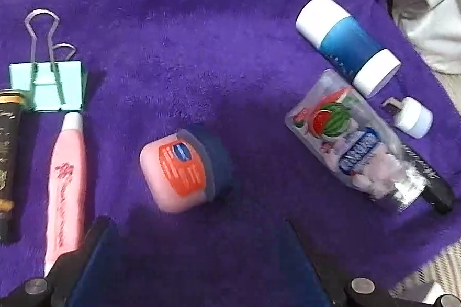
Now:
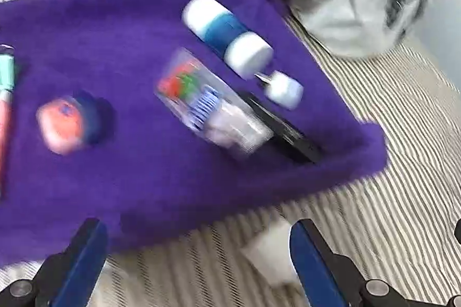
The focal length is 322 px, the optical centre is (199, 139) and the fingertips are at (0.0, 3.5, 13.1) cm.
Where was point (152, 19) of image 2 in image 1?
[255, 17]
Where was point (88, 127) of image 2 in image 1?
[217, 177]
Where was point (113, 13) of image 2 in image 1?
[206, 6]
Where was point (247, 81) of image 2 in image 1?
[376, 106]
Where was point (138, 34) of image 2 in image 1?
[241, 36]
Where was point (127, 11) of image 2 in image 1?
[224, 4]
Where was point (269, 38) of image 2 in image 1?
[395, 54]
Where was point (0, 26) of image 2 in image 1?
[59, 19]
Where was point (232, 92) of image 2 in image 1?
[386, 128]
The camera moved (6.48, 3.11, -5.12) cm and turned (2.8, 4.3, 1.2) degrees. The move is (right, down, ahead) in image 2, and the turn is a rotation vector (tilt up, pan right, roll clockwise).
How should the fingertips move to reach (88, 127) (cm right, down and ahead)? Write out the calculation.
Match in image 1: (217, 177)
Lens distortion: small
Corrected for the turn = (217, 177) rotated by (-2.8, -4.3, -1.2) degrees = (194, 193)
Shift in x = 194 - 88 = 106 px
Pixels from centre = 194 - 199 = -5 px
Depth = (focal length * move right - pixels from centre * move ahead) / shift = (322 * 6.48 - (-5) * (-5.12)) / 106 = (2086.56 - 25.6) / 106 = 2060.96 / 106 = 19.4 cm
Right of the camera ≈ -7.0 cm
Down from the camera ≈ -0.8 cm
Offset = (right, down, depth) - fingertips = (-7.0, -0.8, 19.4) - (0.0, 3.5, 13.1) = (-7.0, -4.3, 6.3) cm
If I closed now, would that point be between the fingertips? no
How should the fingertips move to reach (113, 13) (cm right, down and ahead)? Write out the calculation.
Match in image 1: (206, 6)
Lens distortion: too large to triangulate
Estimated depth ≈ 26.3 cm
Right of the camera ≈ -7.6 cm
Down from the camera ≈ -11.1 cm
Offset = (right, down, depth) - fingertips = (-7.6, -11.1, 26.3) - (0.0, 3.5, 13.1) = (-7.6, -14.6, 13.2) cm
If I closed now, would that point be between the fingertips? no
